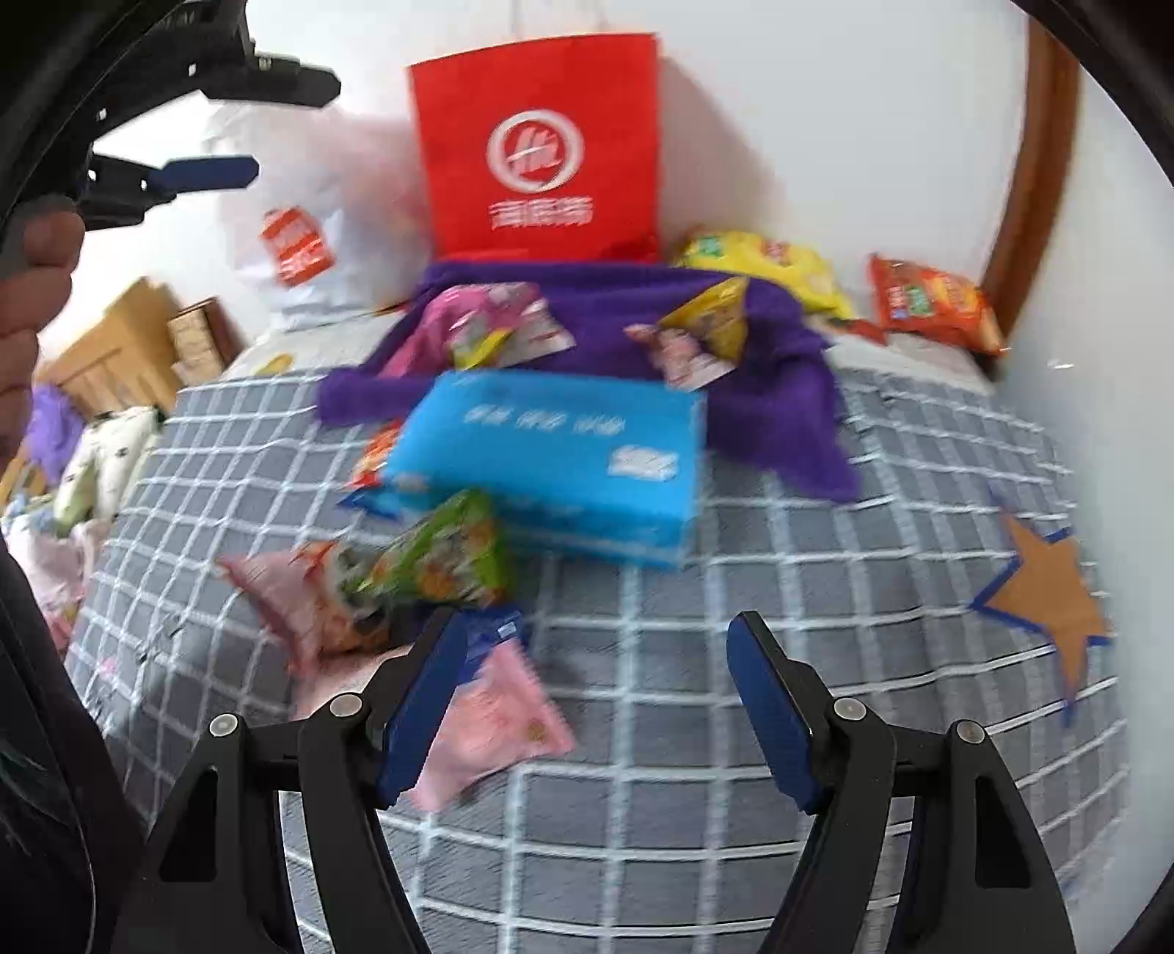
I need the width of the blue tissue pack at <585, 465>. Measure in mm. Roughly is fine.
The blue tissue pack at <585, 465> has a width of 95 mm.

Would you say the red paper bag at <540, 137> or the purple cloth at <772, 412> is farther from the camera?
Between the red paper bag at <540, 137> and the purple cloth at <772, 412>, the more distant from the lens is the red paper bag.

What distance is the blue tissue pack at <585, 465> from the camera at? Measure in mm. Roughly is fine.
Looking through the camera, the blue tissue pack at <585, 465> is about 204 mm away.

